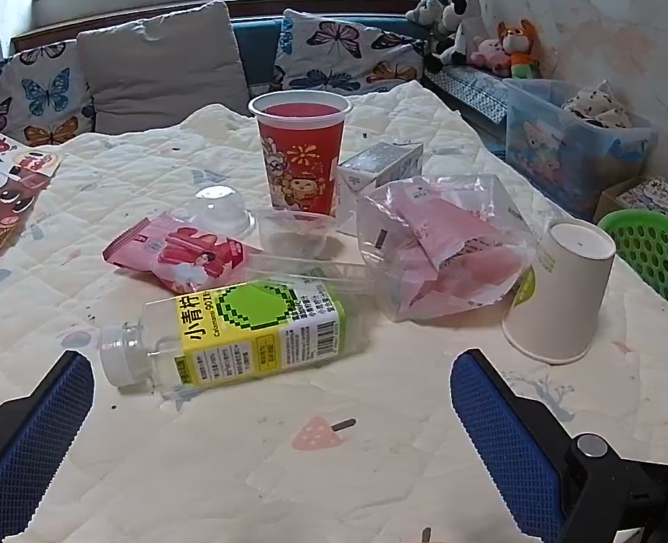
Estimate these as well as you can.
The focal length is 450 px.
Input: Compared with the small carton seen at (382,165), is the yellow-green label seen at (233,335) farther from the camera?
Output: nope
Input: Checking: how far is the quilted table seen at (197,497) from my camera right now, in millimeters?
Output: 210 millimeters, roughly.
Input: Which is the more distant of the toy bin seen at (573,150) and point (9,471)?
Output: I think the toy bin seen at (573,150).
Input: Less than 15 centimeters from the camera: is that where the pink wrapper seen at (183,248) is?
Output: nope
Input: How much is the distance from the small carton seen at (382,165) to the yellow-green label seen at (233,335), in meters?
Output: About 0.207 meters apart.
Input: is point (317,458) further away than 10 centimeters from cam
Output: yep
